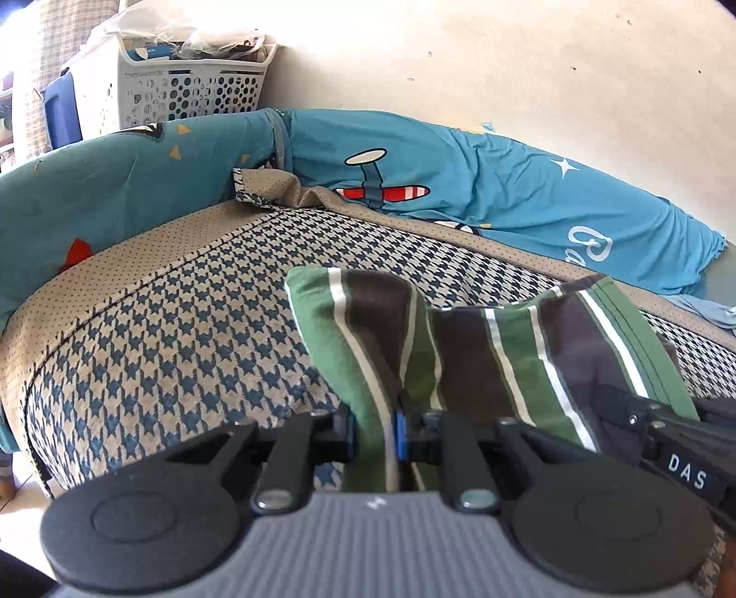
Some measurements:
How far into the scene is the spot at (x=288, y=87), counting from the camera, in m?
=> Somewhere near 0.61 m.
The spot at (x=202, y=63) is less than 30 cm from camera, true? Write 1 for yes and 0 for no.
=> 0
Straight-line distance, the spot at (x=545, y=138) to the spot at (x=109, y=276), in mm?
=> About 681 mm apart.
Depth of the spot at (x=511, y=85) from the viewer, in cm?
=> Roughly 47 cm.
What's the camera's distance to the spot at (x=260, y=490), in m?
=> Approximately 0.06 m.
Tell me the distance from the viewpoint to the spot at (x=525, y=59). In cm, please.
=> About 43 cm.
